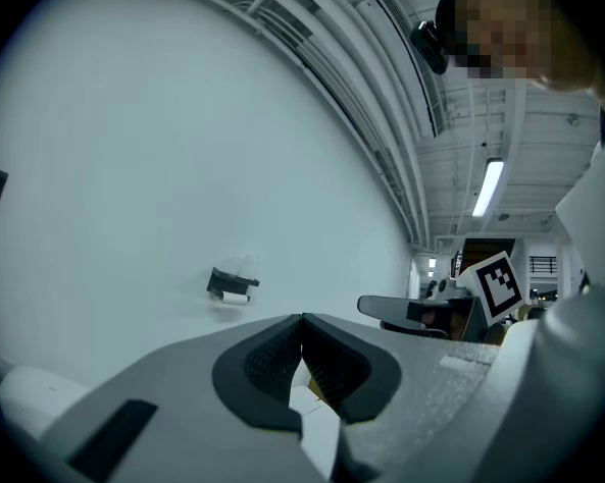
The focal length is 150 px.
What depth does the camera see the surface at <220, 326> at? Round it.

Seen from the camera, the surface at <220, 326> lies at a depth of 59 cm.

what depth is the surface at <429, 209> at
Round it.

In this image, the depth of the surface at <429, 209> is roughly 261 cm.

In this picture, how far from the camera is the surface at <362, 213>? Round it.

The distance between the lens and the surface at <362, 213> is 154 cm.

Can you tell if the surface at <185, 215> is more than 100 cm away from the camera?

no

